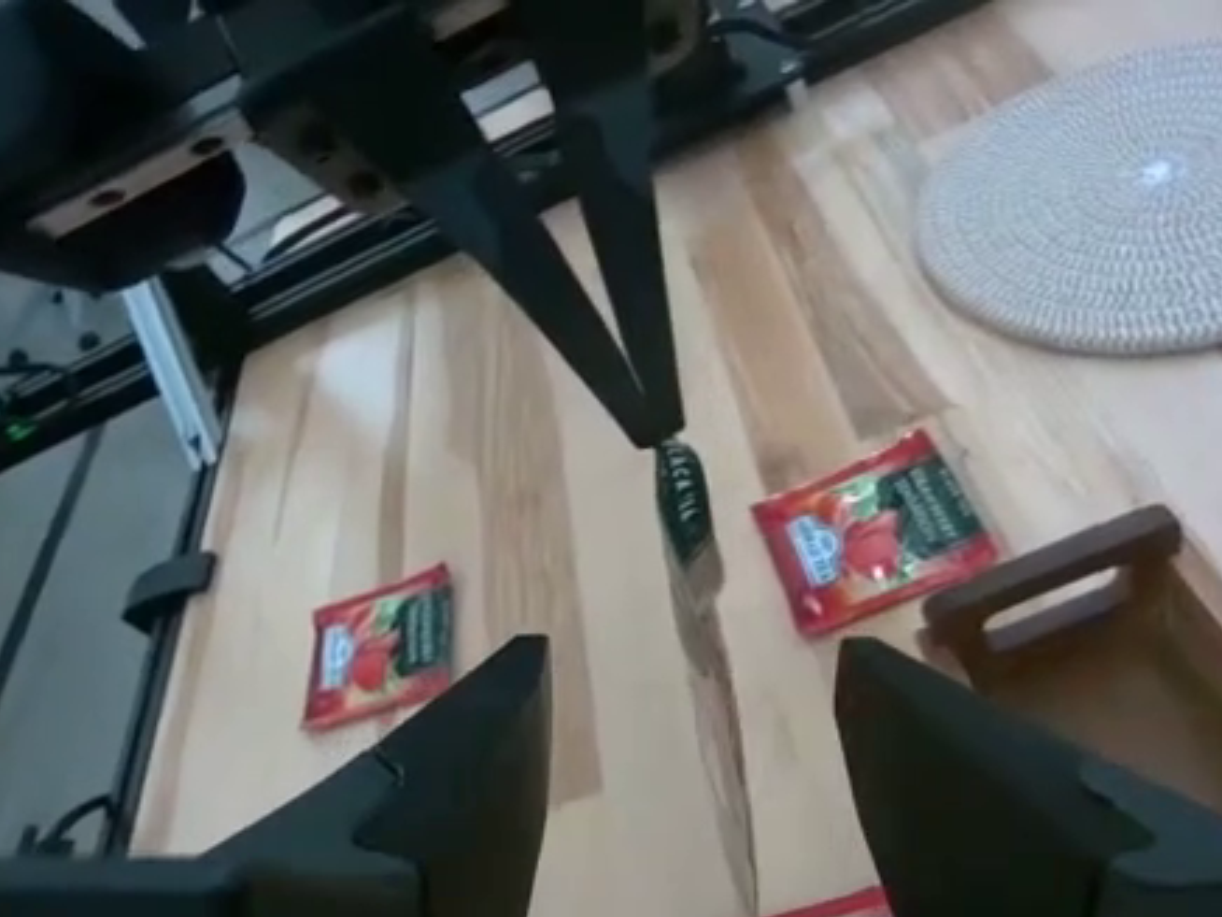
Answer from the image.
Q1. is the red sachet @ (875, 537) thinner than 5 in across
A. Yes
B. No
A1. A

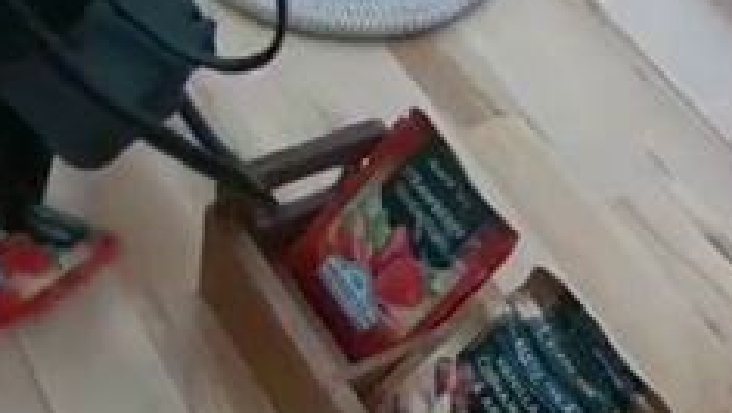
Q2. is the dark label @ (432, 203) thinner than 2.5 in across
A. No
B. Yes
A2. B

